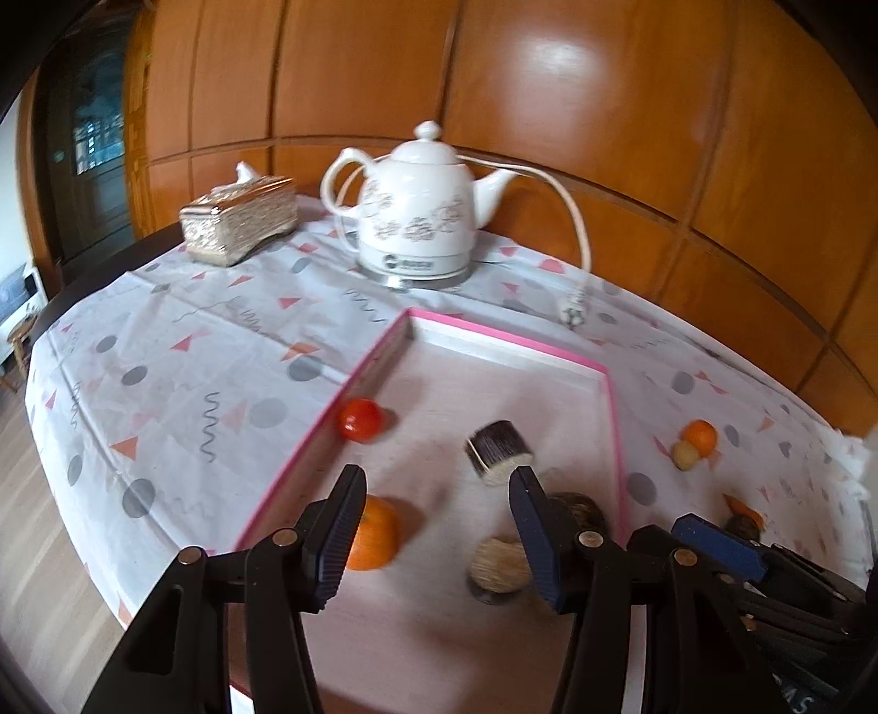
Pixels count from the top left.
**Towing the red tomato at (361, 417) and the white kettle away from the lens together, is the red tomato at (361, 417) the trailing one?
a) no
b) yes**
b) yes

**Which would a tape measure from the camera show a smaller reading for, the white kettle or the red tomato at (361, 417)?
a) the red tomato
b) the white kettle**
a) the red tomato

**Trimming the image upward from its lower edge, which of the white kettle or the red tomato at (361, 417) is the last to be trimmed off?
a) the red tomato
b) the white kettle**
b) the white kettle

